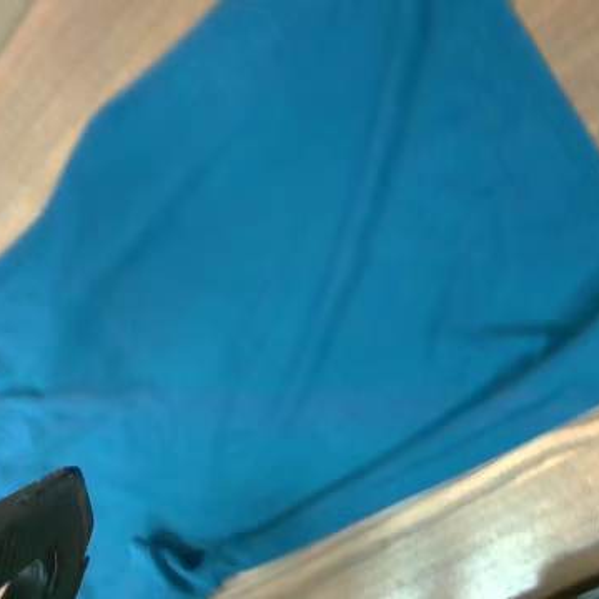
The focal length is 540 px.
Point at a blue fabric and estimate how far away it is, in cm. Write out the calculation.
Location: (336, 280)
Edges: (176, 49), (389, 502)
Span in pixels = sqrt((389 - 176)^2 + (502 - 49)^2) = 501 px
Actual span: about 45.1 cm
Depth = focal length * actual span / span in pixels = 540 * 45.1 / 501 = 48.6 cm
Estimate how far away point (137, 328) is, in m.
0.540
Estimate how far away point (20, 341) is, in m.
0.607
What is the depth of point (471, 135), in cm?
40.4
